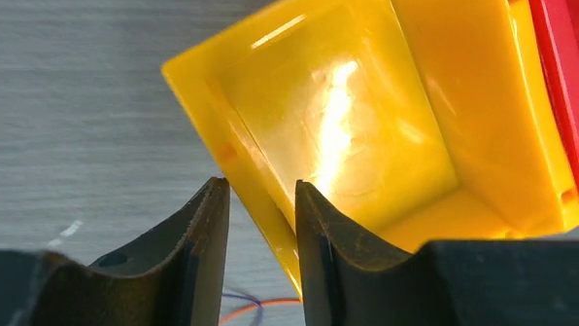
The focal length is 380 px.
[request] Robot, how far forward along the gripper's axis is the yellow bin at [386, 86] from your fingertips?
[reply] 2.9 inches
[request] In this wrist-cam shot, is the yellow bin right of the fingers?
[reply] yep
